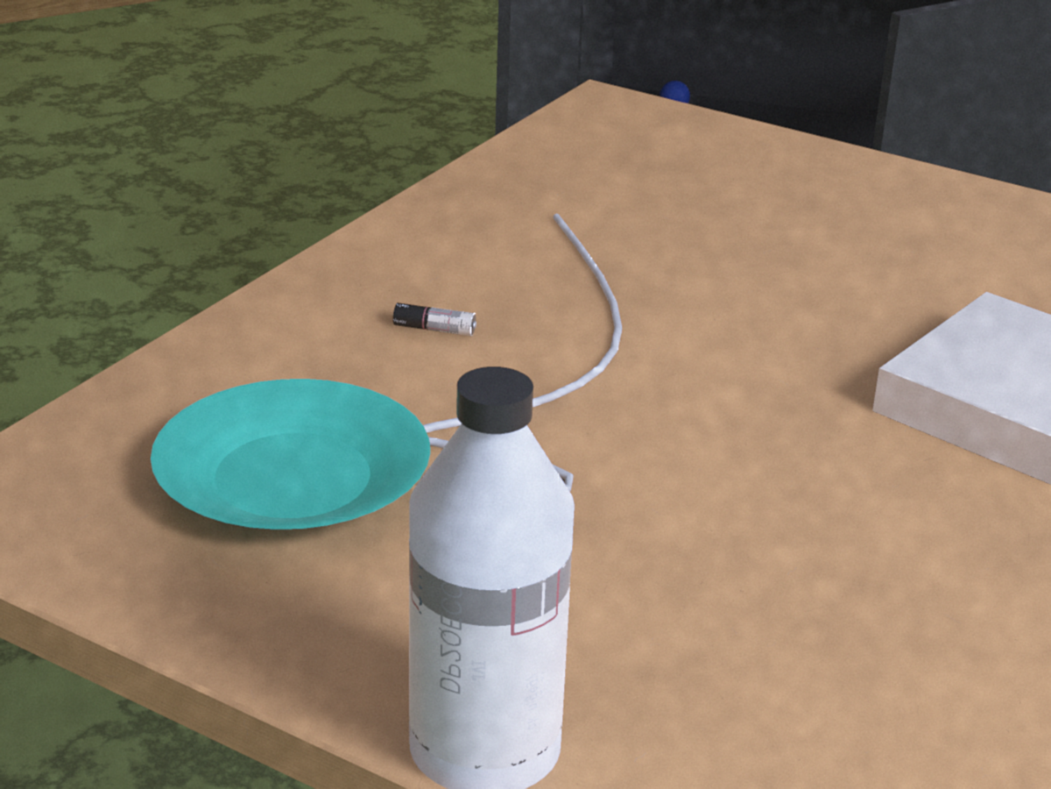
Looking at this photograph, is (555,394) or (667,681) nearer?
(667,681)

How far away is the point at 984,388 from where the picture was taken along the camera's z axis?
101.1cm

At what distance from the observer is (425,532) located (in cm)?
70.7

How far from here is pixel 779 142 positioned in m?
1.387

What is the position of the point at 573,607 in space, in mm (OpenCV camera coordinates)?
(23, 104, 876)

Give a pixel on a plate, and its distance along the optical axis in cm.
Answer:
[290, 453], 97.8 cm

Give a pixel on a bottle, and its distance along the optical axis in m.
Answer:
(489,595), 0.707 m

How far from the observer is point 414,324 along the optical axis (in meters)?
1.105

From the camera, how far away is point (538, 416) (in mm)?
1027

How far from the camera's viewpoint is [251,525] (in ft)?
2.924

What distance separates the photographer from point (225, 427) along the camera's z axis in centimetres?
98.7

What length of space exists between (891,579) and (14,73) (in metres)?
3.490

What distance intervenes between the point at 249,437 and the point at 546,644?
31.3 cm

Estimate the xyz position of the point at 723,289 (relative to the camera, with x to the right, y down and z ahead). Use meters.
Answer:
(0.130, -0.069, 1.171)

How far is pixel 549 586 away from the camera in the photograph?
0.718 m

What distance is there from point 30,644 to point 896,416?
0.496 m

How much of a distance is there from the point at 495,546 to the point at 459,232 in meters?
0.563

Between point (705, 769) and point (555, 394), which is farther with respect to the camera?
point (555, 394)

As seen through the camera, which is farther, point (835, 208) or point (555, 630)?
point (835, 208)
